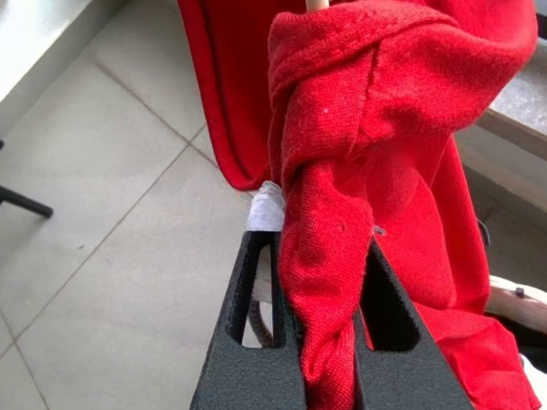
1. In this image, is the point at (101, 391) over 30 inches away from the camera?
yes
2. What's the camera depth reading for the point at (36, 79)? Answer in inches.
54.9
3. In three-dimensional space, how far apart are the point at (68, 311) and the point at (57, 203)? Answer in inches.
12.1
